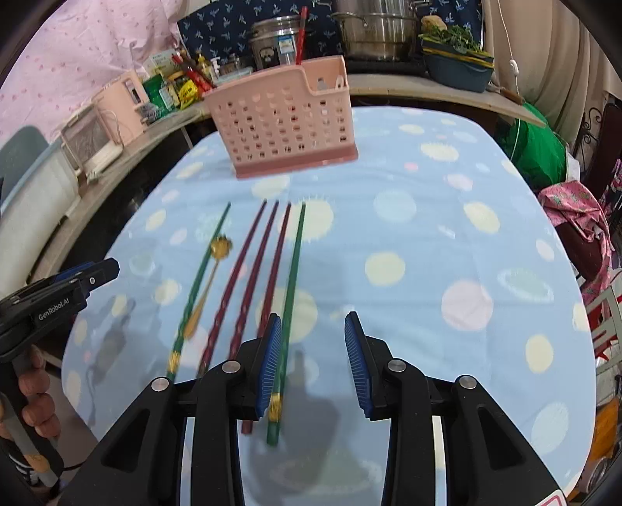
For my depth test, please say which of the surface at (413, 72) and the surface at (232, 290) is the farther object.
Answer: The surface at (413, 72).
how far the surface at (232, 290) from the surface at (240, 382)
Answer: ~16 cm.
distance camera the surface at (240, 382)
Answer: ~7 cm.
Work out how far the surface at (505, 255) is from the camera's viewpoint.
Answer: ~18 cm.
Which object has the greater depth, the surface at (435, 178) or the surface at (227, 301)?
Answer: The surface at (435, 178).
